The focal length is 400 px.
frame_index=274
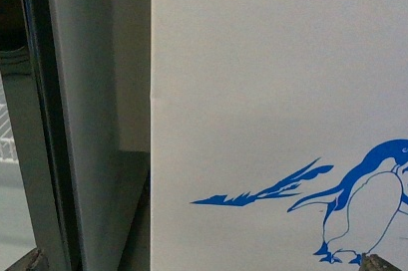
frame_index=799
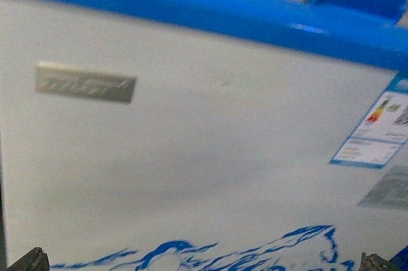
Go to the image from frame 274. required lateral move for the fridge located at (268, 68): right
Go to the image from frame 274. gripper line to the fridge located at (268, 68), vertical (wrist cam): up by 3 mm
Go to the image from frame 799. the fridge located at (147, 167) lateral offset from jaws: left by 24 mm
